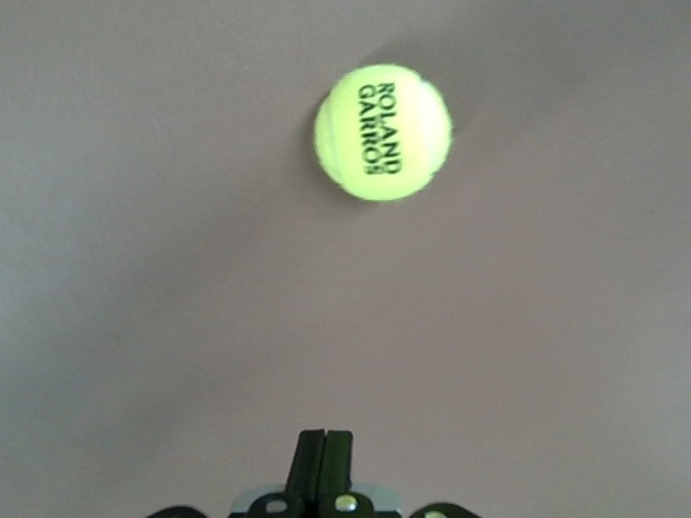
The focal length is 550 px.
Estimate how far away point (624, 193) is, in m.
0.353
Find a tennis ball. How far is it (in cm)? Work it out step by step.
Position in the image: (382, 120)
Opposite edges: (340, 186), (423, 80)
Apparent size = sqrt((423 - 340)^2 + (186 - 80)^2) = 135 px
Actual size: about 6.5 cm
Distance = focal length * actual size / apparent size = 550 * 6.5 / 135 = 26.5 cm
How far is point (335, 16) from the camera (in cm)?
28.6
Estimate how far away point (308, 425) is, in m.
0.374
